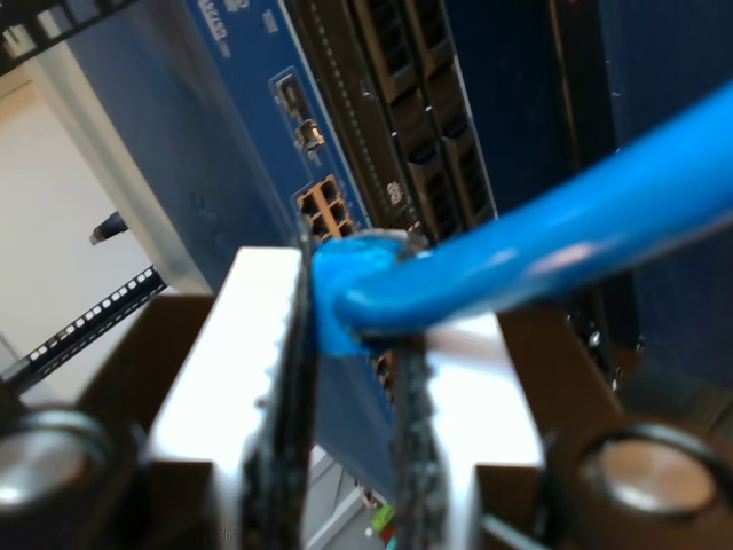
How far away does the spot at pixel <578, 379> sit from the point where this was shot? The spot at pixel <578, 379> appears at a camera distance of 7.9 cm.
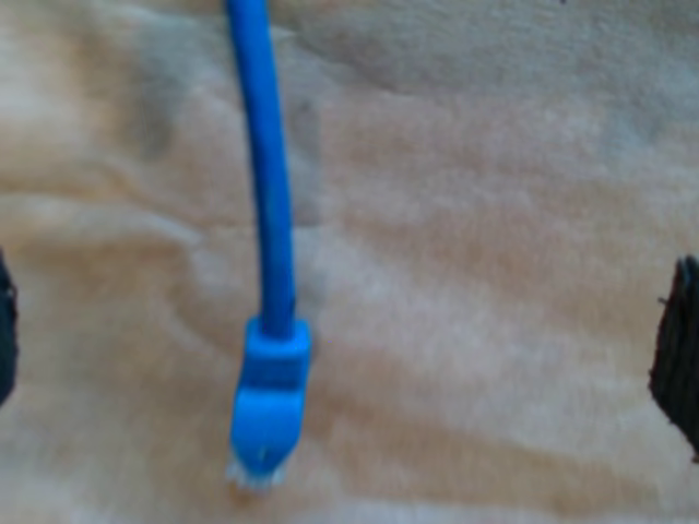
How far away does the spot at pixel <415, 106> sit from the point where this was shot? The spot at pixel <415, 106> appears at a camera distance of 12.5 cm.
